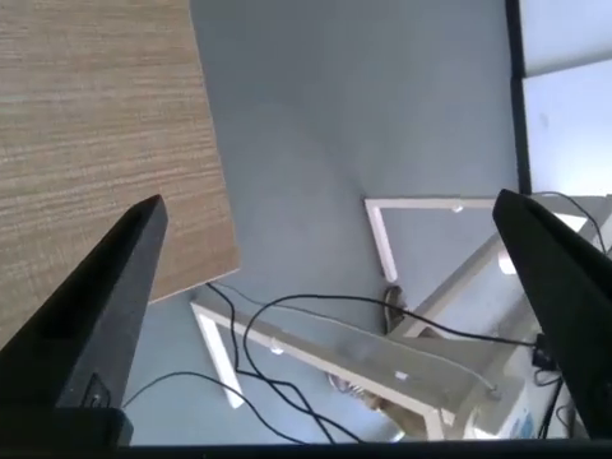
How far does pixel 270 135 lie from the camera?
118.1 centimetres

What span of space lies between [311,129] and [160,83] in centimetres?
106.0

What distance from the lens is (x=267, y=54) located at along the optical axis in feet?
3.802

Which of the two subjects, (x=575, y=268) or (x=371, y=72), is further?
(x=371, y=72)

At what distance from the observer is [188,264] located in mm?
267

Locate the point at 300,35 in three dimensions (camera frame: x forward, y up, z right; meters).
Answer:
(1.235, 0.582, -0.018)

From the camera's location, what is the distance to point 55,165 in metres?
0.214

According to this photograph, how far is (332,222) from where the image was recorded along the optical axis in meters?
1.368

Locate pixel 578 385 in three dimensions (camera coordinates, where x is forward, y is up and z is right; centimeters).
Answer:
(8.7, -3.2, 5.6)

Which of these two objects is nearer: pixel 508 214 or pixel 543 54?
pixel 508 214

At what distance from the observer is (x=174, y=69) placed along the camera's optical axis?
9.98 inches

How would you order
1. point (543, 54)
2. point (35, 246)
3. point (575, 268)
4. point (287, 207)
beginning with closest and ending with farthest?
1. point (575, 268)
2. point (35, 246)
3. point (287, 207)
4. point (543, 54)

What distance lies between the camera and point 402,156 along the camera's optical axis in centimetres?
159.0

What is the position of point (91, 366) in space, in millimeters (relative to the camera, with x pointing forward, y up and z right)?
(74, -25, -39)

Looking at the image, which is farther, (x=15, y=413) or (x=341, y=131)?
(x=341, y=131)

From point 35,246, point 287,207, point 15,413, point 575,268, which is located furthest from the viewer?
point 287,207

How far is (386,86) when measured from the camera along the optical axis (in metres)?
1.509

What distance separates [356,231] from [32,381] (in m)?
1.403

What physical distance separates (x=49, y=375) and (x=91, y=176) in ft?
0.607

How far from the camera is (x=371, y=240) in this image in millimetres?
1505

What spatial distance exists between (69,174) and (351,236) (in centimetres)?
124.9

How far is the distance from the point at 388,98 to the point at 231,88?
2.176ft

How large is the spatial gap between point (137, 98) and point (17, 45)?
0.061 m
